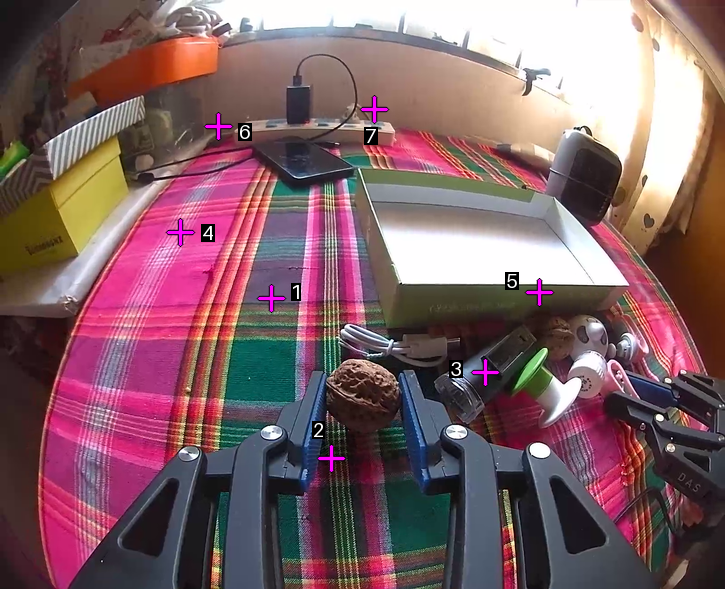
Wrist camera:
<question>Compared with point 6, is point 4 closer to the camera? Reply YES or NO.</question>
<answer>YES</answer>
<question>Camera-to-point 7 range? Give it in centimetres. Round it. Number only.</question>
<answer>47</answer>
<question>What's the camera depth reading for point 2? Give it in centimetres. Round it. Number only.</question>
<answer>11</answer>
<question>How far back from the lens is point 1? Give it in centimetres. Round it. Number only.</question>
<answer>17</answer>
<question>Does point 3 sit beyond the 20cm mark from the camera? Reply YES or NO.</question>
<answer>NO</answer>
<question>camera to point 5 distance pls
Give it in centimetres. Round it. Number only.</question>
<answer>15</answer>
